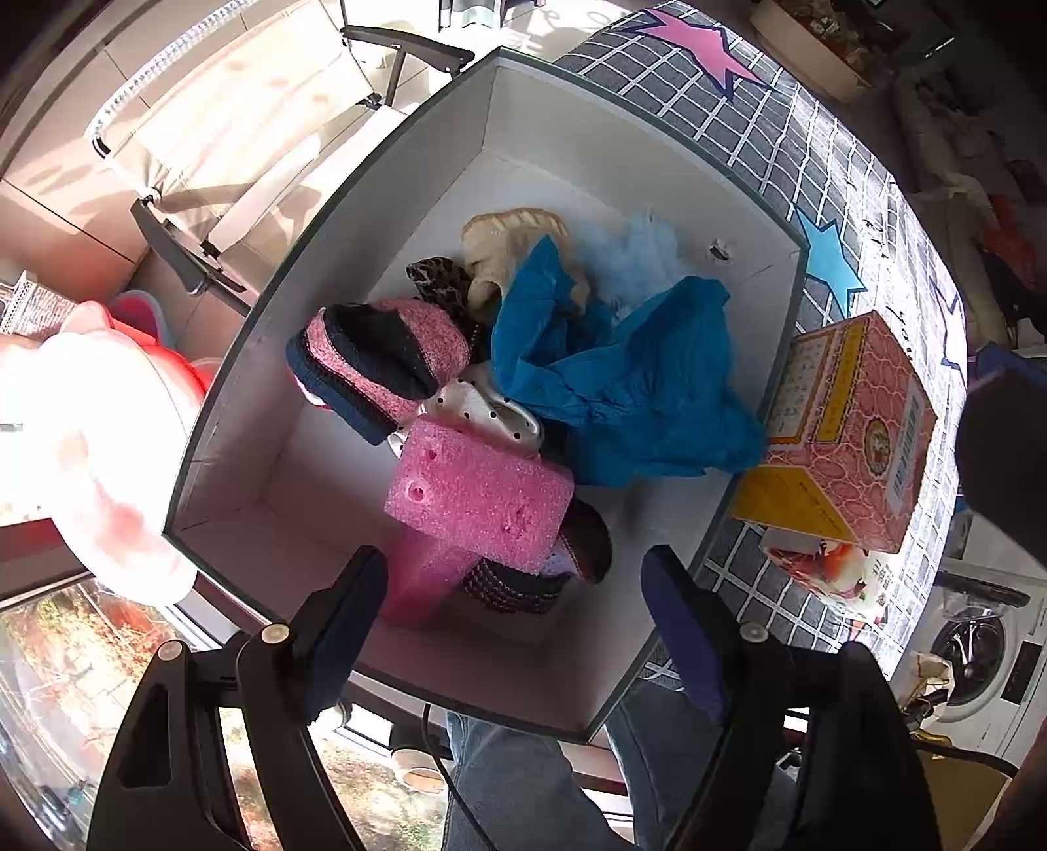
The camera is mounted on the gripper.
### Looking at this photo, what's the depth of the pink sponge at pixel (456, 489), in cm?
15.6 centimetres.

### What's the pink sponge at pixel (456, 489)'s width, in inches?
1.7 inches.

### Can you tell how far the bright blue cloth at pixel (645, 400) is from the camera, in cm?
15.6 centimetres.

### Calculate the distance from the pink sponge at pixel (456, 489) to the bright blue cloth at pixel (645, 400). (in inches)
3.3 inches.

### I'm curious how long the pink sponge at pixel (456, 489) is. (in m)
0.069 metres.

